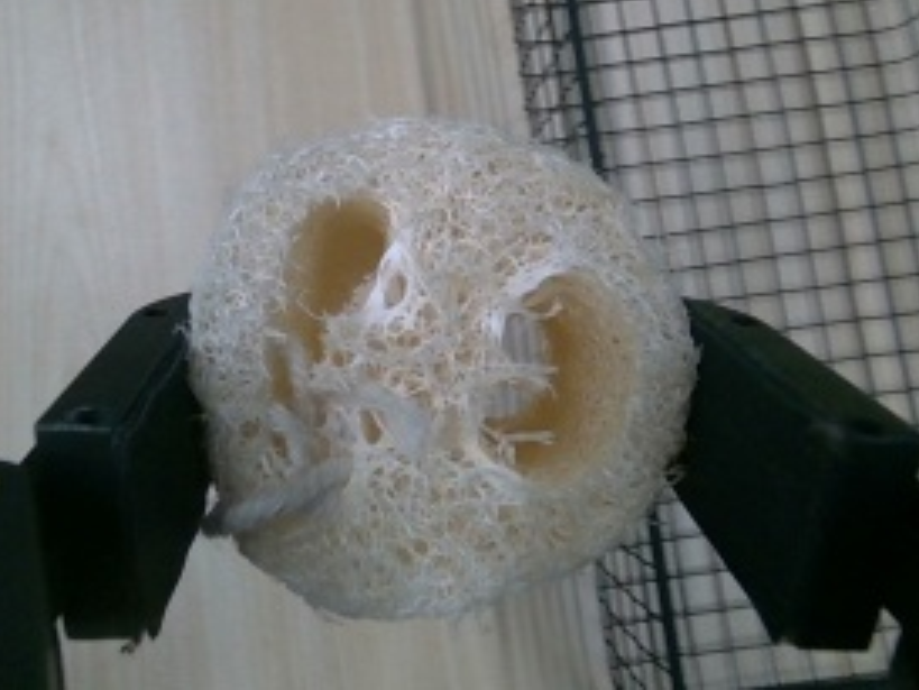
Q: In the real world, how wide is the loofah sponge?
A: 2.1 inches
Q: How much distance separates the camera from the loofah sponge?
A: 2.8 inches
